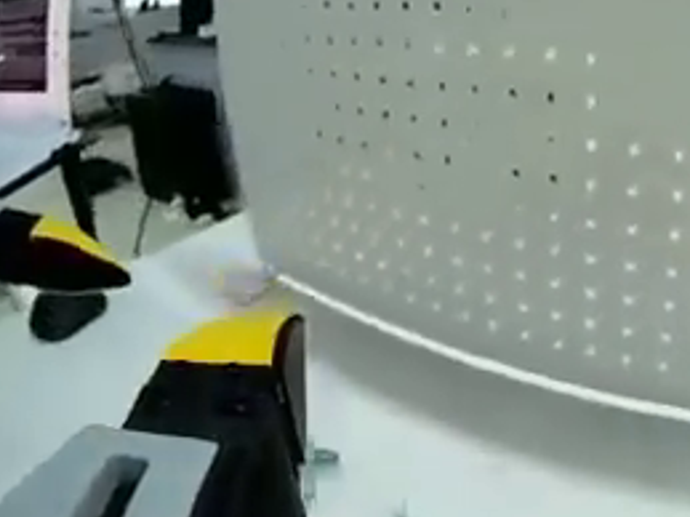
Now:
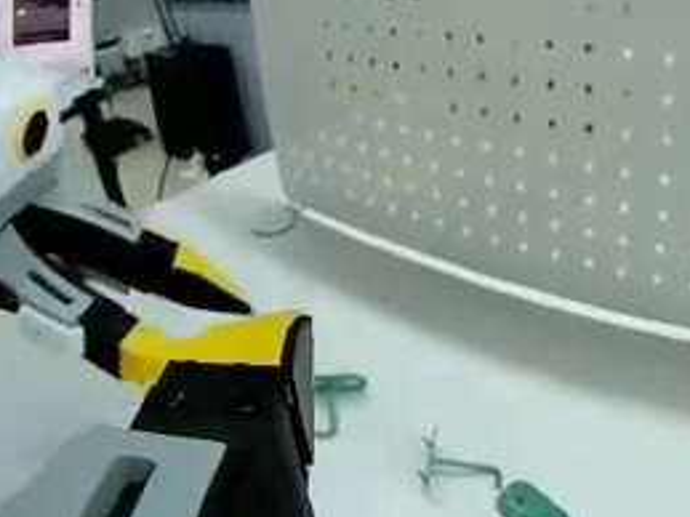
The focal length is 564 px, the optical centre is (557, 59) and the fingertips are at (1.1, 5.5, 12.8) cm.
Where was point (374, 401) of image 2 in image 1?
[346, 473]
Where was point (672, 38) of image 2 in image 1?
[640, 128]
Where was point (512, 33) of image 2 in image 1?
[481, 116]
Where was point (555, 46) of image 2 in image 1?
[522, 132]
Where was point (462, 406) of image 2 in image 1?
[434, 482]
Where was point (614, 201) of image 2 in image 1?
[580, 285]
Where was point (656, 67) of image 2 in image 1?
[622, 158]
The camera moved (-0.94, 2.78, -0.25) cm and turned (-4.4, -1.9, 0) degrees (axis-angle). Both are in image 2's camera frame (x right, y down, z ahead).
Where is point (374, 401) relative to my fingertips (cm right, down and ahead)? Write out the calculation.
In image 1: (346, 473)
Lens distortion: too large to triangulate
Depth ≈ 29.9 cm
Right of the camera ≈ -11.7 cm
Down from the camera ≈ 21.8 cm
From the fingertips = (right, down, depth) − fingertips = (-11.7, 21.8, 29.9) − (1.1, 5.5, 12.8) = (-12.8, 16.3, 17.1) cm
If I closed now, would that point be between the fingertips? no
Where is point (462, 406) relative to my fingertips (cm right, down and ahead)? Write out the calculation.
In image 1: (434, 482)
Lens distortion: too large to triangulate
Depth ≈ 30.1 cm
Right of the camera ≈ -6.0 cm
Down from the camera ≈ 21.7 cm
From the fingertips = (right, down, depth) − fingertips = (-6.0, 21.7, 30.1) − (1.1, 5.5, 12.8) = (-7.1, 16.2, 17.3) cm
If I closed now, would that point be between the fingertips? no
